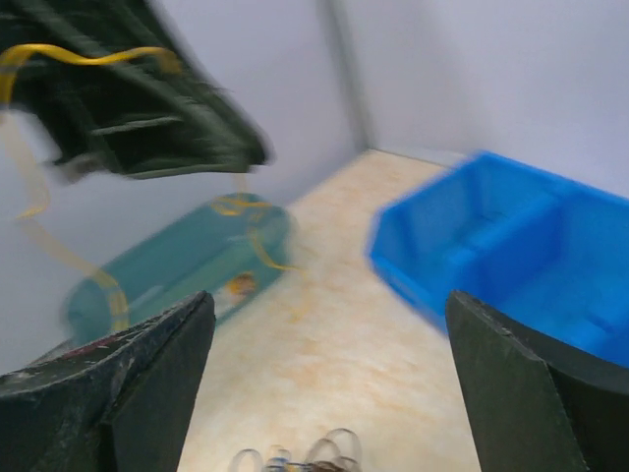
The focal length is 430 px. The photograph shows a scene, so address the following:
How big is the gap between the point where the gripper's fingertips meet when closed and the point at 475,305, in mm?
49

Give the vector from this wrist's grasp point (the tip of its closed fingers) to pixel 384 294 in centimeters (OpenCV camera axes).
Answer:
(9.7, 6.4, 47.0)

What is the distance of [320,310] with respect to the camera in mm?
632

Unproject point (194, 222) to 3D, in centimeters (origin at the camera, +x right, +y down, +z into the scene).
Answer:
(-22.4, -2.5, 81.5)

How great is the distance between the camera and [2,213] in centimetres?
65.4

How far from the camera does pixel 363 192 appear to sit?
0.861m

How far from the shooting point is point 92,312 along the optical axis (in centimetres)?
72.2

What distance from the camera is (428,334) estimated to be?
538 mm

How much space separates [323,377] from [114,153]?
1.359ft

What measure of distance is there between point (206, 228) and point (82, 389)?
0.770 m

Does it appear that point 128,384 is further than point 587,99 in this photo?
No

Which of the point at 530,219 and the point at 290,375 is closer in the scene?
the point at 530,219

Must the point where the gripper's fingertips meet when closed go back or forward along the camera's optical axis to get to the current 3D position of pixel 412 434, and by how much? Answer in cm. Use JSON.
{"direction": "forward", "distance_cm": 29.4}

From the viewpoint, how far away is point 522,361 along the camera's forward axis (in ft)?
0.283

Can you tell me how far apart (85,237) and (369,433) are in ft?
1.836

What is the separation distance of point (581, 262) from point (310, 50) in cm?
64.5

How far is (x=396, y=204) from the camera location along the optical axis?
0.590 metres

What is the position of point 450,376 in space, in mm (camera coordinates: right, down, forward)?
(158, 163, 481)

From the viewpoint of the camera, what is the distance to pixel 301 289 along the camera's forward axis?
684 millimetres

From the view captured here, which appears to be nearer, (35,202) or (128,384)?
(128,384)

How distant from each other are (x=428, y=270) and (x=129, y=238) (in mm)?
522

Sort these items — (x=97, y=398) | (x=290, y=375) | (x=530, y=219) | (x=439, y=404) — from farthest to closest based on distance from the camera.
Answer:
(x=290, y=375) > (x=530, y=219) > (x=439, y=404) > (x=97, y=398)

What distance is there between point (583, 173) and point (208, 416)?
2.208 feet

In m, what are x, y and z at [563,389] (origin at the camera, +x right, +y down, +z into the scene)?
(0.043, 0.027, 0.071)

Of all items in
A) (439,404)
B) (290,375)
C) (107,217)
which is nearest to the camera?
(439,404)

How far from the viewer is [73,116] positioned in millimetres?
189

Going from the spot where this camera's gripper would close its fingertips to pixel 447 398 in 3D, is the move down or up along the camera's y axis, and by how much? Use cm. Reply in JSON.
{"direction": "down", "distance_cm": 16.0}
